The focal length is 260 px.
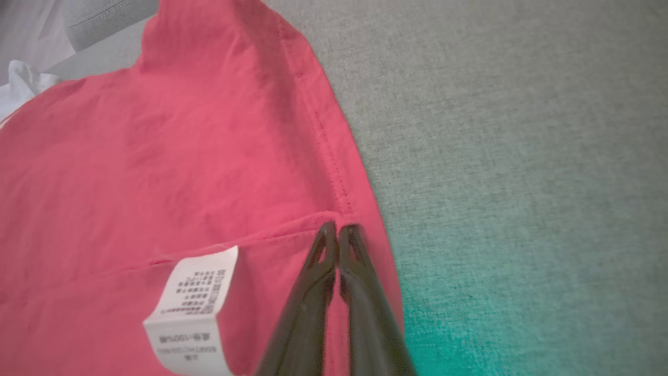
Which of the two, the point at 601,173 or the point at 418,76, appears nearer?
the point at 601,173

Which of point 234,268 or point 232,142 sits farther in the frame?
point 232,142

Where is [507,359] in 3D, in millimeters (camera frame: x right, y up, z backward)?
(65, -56, -93)

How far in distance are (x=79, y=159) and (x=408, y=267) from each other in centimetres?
22.7

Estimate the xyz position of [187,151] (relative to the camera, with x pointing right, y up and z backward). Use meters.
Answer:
(-0.086, 0.034, -0.150)

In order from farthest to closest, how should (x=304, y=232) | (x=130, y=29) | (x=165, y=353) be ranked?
(x=130, y=29)
(x=304, y=232)
(x=165, y=353)

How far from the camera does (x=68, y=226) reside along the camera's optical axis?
0.159m

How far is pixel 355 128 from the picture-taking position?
13.0 centimetres

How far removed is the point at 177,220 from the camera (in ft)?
0.445

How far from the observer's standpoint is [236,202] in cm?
13.1

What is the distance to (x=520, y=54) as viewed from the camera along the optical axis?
12.3 centimetres

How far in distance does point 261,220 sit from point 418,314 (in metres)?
0.081

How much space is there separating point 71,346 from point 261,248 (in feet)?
0.389

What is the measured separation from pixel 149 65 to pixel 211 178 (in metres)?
0.108

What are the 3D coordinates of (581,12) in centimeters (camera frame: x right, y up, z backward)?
(12.8, 10.2, -12.2)

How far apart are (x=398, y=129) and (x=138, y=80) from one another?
18.8 centimetres

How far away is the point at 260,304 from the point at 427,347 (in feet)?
0.227

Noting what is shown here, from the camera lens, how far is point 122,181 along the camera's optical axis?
154mm

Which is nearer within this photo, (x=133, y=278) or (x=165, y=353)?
(x=165, y=353)

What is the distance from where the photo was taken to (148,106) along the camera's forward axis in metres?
0.168

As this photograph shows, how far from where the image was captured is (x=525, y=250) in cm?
10.0

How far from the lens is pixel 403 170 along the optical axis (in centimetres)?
11.9

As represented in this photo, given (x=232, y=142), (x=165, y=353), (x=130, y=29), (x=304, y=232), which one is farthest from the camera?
(x=130, y=29)
